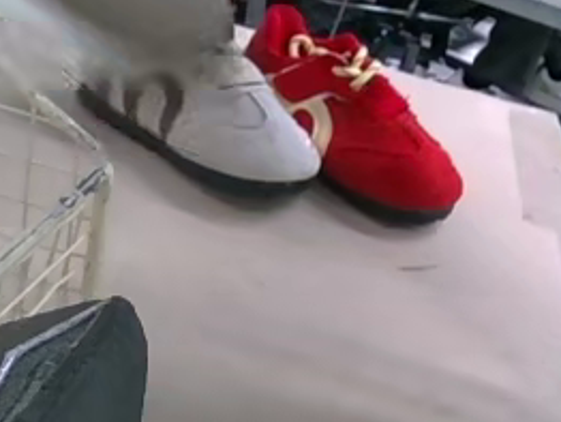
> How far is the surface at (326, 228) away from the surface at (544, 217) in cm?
The distance is about 15.3 centimeters.
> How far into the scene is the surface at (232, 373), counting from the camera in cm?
Somewhere near 32.5 centimeters.
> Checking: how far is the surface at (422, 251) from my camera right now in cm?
It's 44.5 centimeters away.
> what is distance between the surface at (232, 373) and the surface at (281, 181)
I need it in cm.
Best guess: 14.3 centimeters.
